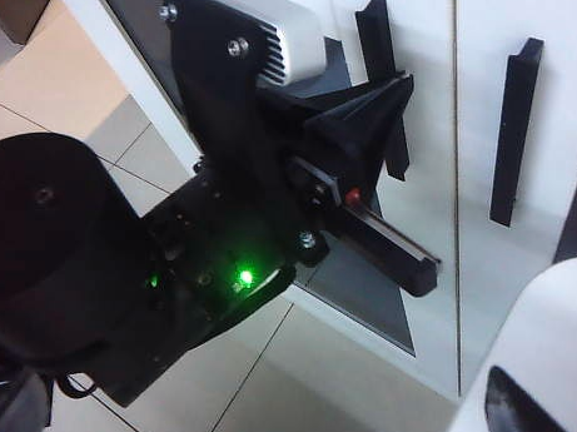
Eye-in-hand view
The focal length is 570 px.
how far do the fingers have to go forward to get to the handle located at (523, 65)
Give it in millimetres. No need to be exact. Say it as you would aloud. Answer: one hundred sixty-two millimetres
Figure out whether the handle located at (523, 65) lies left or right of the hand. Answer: right
